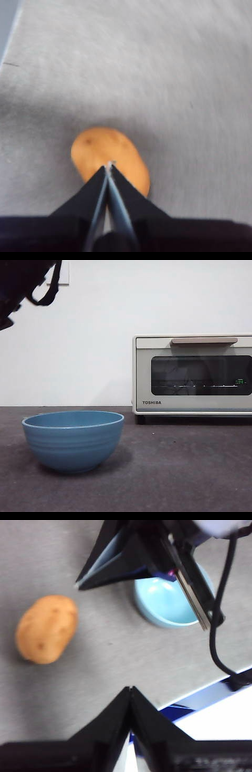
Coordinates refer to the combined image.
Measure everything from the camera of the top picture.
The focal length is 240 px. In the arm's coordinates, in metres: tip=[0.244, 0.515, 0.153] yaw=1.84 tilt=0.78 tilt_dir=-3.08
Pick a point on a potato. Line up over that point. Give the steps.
Potato: at (101, 149)
Where the gripper would land: (83, 194)
Offset right in the image ≈ 0.007 m
Offset up in the image ≈ 0.034 m
Image right, in the arm's axes = (cos(yaw), sin(yaw)) = (cos(1.84), sin(1.84)) = (-0.266, 0.964)
Image up, in the arm's axes = (-sin(yaw), cos(yaw)) = (-0.964, -0.266)
Move = offset right × image right + offset up × image up = 0.007 × (-0.266, 0.964) + 0.034 × (-0.964, -0.266) = (-0.035, -0.002) m
New position = tip + move = (0.244, 0.515) + (-0.035, -0.002) = (0.209, 0.513) m
Length of the move = √((-0.035)² + (-0.002)²) = 0.035 m
Lined up to begin with (within 0.02 m)? 0.035 ≥ 0.02, so no
